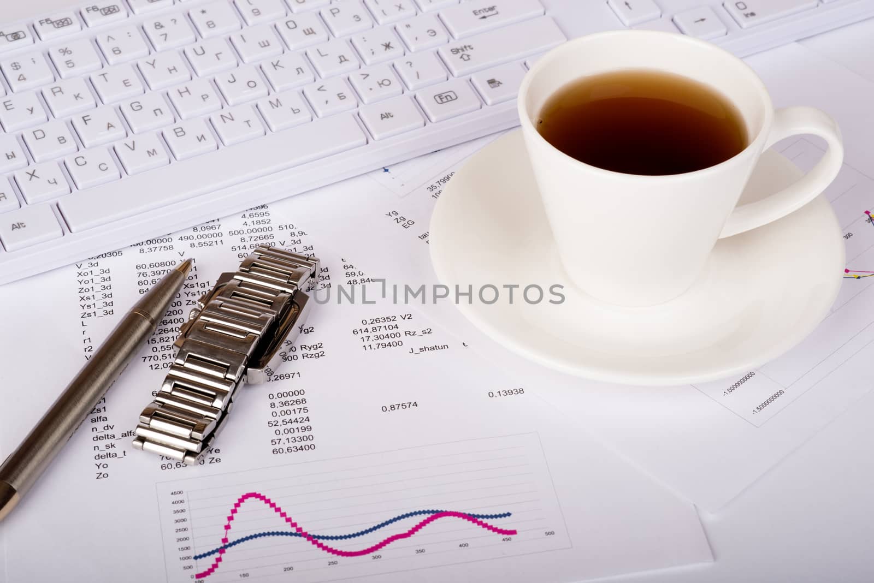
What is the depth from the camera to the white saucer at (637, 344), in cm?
80.0
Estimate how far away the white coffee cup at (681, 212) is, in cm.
78.3
